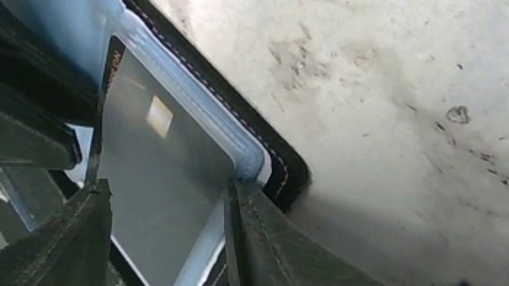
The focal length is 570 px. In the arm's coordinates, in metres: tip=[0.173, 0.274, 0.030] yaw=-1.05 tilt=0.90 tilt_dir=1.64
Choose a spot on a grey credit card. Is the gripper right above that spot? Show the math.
Grey credit card: at (167, 167)
Where the gripper would land: (207, 174)
Error right in the picture ≈ -0.017 m
Error up in the picture ≈ -0.007 m
Picture right, in the arm's axes = (cos(yaw), sin(yaw)) = (cos(-1.05), sin(-1.05)) = (0.498, -0.867)
Picture up, in the arm's axes = (-sin(yaw), cos(yaw)) = (0.867, 0.498)
Move = error right · picture right + error up · picture up = -0.017 · (0.498, -0.867) + (-0.007) · (0.867, 0.498) = (-0.015, 0.011) m
Goal = tip + move = (0.173, 0.274) + (-0.015, 0.011) = (0.158, 0.285) m
Length of the move = √((-0.015)² + 0.011²) = 0.019 m
Lined up (within 0.02 m)? 0.019 < 0.02, so yes
